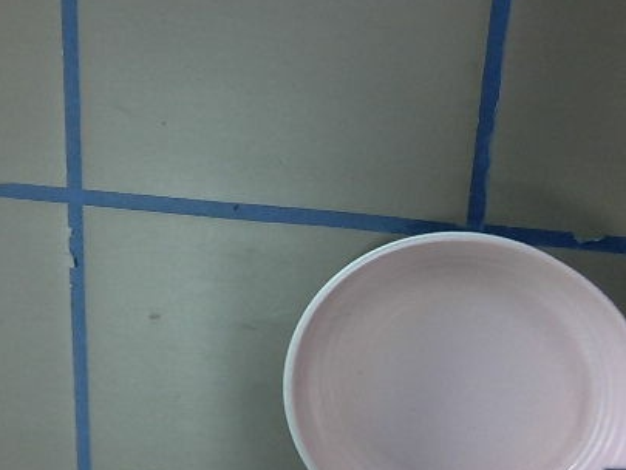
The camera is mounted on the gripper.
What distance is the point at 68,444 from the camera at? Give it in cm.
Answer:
49.3 cm
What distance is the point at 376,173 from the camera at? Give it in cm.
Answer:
41.6 cm
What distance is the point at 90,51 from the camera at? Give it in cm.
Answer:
42.4 cm
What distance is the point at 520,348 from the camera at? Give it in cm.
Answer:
42.1 cm
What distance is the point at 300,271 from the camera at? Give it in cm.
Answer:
43.8 cm
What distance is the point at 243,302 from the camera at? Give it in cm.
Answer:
44.9 cm
